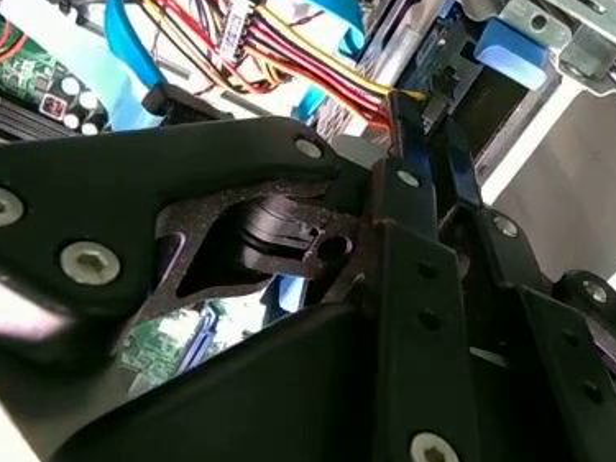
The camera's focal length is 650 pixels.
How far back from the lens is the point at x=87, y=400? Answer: approximately 7.2 centimetres
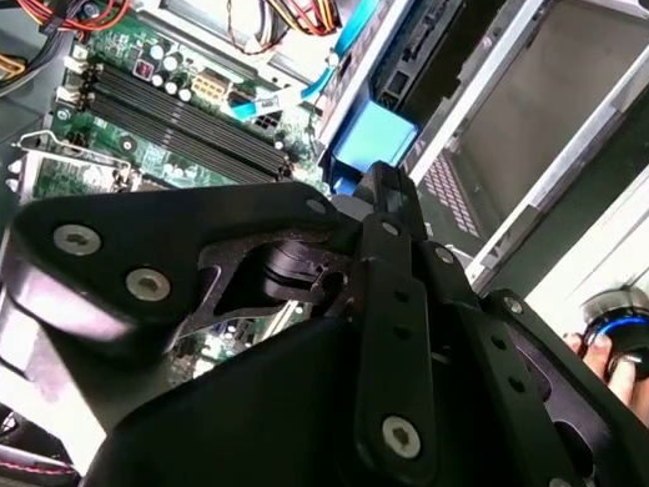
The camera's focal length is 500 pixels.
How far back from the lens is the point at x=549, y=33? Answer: approximately 27.1 centimetres
